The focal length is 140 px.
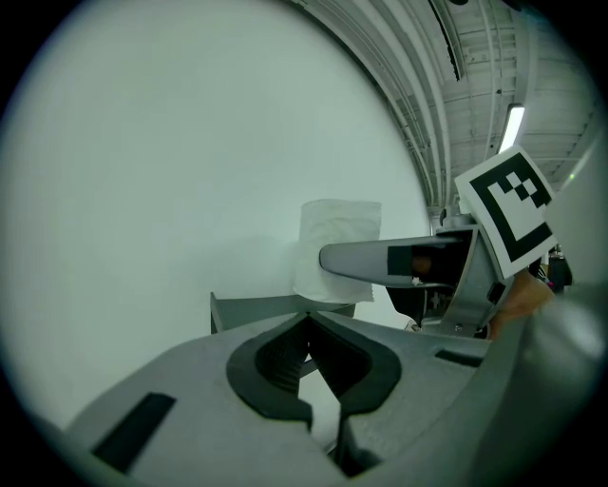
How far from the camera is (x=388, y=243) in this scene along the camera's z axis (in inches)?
3.40

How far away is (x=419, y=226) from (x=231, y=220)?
1.788m

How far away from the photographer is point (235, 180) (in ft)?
0.546

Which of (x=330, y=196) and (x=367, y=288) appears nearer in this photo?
(x=367, y=288)

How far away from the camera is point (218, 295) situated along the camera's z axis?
154 mm

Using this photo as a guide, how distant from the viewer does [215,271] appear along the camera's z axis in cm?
15.3

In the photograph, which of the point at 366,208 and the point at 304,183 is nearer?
the point at 366,208

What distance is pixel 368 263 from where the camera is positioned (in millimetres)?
94

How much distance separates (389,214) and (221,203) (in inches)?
24.97

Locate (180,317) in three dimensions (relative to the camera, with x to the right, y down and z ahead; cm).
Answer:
(-14.3, 8.5, 12.2)

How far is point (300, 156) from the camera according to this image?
23.9cm

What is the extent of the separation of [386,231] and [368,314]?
0.326 meters

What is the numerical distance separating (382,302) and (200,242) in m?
0.622

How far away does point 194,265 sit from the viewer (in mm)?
137

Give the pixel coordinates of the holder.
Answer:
[249,312]

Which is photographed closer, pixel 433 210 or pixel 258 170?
pixel 258 170

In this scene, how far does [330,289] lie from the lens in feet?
0.423

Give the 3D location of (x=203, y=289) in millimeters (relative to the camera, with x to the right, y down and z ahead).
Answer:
(-119, 55, 143)
